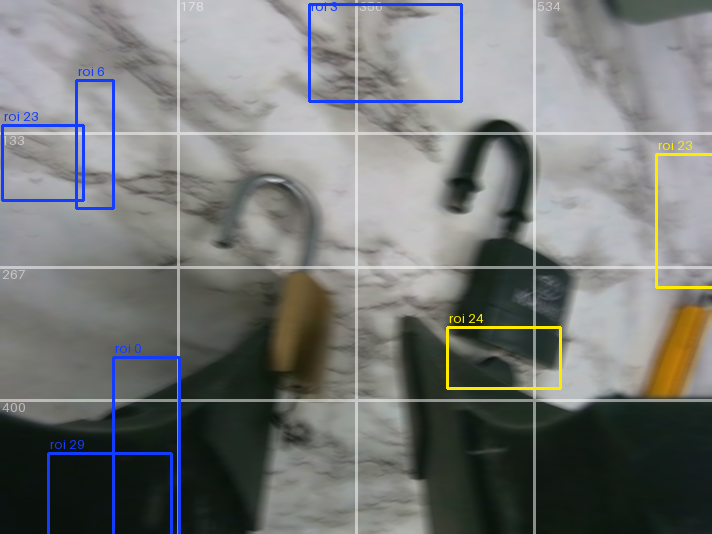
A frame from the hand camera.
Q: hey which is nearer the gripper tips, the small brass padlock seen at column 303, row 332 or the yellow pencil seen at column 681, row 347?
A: the small brass padlock
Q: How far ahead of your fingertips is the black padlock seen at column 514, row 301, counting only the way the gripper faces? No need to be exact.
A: 30 mm
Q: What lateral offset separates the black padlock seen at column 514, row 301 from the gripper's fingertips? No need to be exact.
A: right by 73 mm
